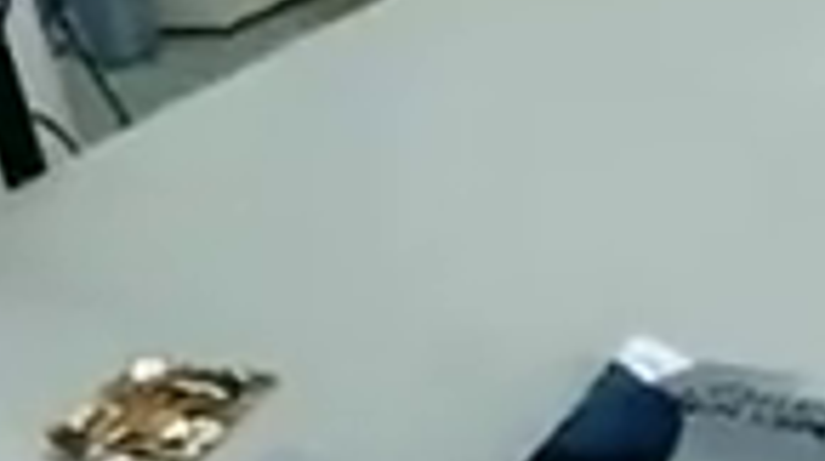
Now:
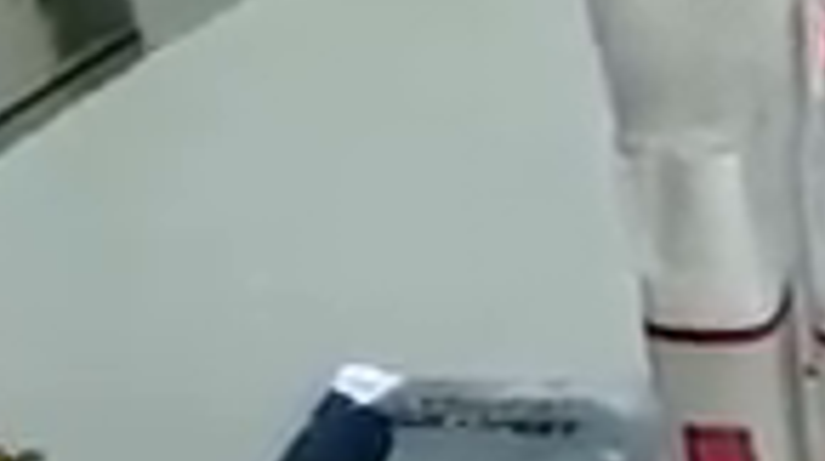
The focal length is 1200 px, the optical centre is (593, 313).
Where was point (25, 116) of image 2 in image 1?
[264, 29]
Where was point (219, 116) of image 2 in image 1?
[491, 54]
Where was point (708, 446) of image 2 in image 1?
out of view
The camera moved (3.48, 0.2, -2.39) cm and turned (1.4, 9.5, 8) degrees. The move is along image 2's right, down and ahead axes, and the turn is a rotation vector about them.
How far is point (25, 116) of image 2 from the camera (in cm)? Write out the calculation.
In image 1: (264, 29)
Lens distortion: too large to triangulate
Depth ≈ 341.3 cm
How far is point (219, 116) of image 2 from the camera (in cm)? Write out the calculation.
In image 1: (491, 54)
Lens distortion: too large to triangulate
Depth ≈ 69.8 cm
